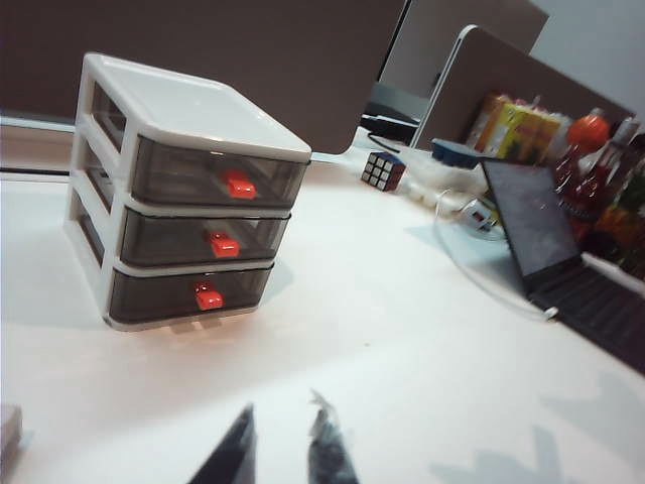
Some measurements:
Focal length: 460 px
Tell which is farther away: the spot at pixel [594, 106] or the spot at pixel [619, 251]. Tell me briefly. Probably the spot at pixel [594, 106].
what depth is the spot at pixel [256, 82] at
Tell me briefly. Its depth is about 0.72 meters.
Taking depth into account, what's the distance between the spot at pixel [617, 220] and the spot at pixel [390, 336]? Tell me briefly. I'd say 0.77 meters.
The spot at pixel [362, 15] nearer to the lens than the spot at pixel [615, 64]? Yes
Which of these two is further from the camera: the spot at pixel [390, 336], the spot at pixel [617, 220]? Tell me briefly. The farther one is the spot at pixel [617, 220].
What distance separates the spot at pixel [615, 64] from the spot at pixel [594, 106]? Tell me briefly. Best guess: 0.98 meters.
